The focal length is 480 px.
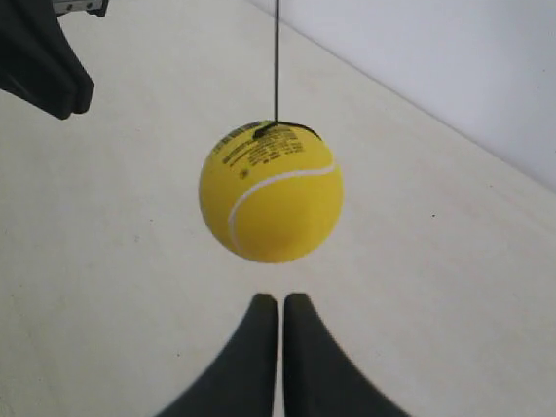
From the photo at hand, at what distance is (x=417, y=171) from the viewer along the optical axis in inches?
19.23

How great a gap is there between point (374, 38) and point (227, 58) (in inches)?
8.13

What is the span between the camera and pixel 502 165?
1.675 feet

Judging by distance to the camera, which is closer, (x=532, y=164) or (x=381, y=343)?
(x=381, y=343)

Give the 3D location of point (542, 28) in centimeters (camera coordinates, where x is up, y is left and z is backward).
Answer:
(16.8, -24.6, -44.2)

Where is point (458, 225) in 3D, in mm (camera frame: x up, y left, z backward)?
(-15, -159, -423)

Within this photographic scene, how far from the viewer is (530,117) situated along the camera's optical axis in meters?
0.478

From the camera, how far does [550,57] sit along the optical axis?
0.443m

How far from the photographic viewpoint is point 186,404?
0.233 feet

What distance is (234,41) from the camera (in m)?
0.738

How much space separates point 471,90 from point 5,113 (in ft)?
1.636

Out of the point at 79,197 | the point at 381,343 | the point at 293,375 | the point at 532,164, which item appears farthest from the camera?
the point at 532,164

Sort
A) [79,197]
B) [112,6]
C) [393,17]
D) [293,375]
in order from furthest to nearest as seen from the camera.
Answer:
[112,6]
[393,17]
[79,197]
[293,375]

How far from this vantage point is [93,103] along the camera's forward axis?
0.540 meters

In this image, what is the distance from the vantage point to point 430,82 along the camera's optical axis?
57.9 cm

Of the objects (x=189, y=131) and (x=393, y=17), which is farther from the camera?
(x=393, y=17)

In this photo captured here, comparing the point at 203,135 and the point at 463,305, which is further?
the point at 203,135

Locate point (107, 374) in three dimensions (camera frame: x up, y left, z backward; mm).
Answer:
(-96, 98, -284)

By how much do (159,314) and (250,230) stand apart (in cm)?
22.3

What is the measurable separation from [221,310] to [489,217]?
10.30 inches

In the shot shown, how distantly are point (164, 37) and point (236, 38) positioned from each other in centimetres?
10.9

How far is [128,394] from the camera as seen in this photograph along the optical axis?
0.275m

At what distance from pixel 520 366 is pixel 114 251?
29.1 cm
